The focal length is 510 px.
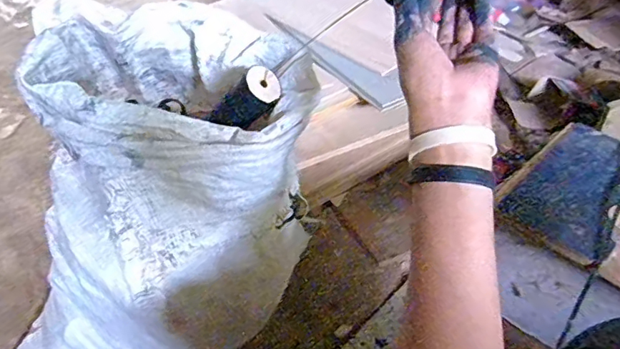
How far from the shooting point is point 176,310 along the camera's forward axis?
634mm

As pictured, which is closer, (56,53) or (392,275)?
(56,53)

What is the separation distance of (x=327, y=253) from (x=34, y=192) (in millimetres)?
585

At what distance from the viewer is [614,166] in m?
0.876

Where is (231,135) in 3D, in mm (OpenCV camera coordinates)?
(-90, -45, 579)

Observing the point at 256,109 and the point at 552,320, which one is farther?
the point at 552,320

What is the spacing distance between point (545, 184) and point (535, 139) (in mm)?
570

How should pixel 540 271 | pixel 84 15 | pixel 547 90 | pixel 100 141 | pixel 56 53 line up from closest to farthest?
pixel 100 141 < pixel 56 53 < pixel 84 15 < pixel 540 271 < pixel 547 90

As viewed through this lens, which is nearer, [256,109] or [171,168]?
[171,168]

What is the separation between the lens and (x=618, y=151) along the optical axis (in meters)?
0.924

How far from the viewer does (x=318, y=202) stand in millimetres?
1070

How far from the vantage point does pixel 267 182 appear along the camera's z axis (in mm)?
583

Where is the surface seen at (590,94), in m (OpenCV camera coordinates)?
(0.740, -0.214, 1.369)

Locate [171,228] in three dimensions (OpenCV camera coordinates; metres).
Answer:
(-0.155, 0.060, 0.562)

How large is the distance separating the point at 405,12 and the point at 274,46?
30.8 cm

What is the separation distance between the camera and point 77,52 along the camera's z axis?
654mm

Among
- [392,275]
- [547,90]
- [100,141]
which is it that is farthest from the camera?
[547,90]

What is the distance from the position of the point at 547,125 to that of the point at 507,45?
0.489 m

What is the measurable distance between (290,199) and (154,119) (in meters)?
0.206

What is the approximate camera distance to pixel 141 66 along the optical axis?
2.530 feet

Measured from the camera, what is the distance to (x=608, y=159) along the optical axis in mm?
898

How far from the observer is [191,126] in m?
0.553

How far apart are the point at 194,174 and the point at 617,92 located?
1310 mm
